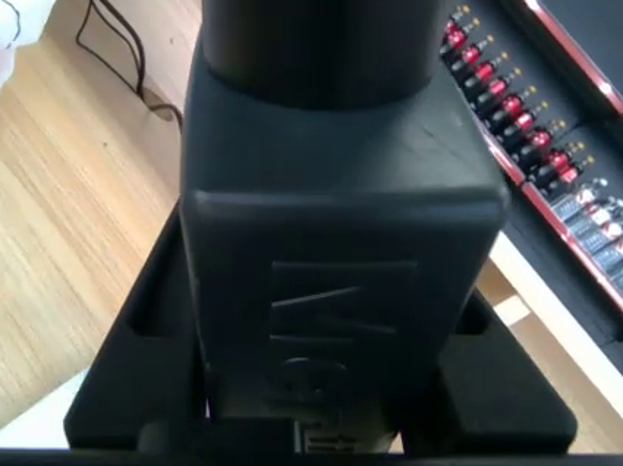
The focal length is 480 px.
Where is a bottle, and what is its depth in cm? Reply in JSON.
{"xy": [570, 204], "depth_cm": 165.6}
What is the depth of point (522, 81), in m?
1.680
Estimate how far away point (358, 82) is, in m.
0.058
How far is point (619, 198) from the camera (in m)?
1.669
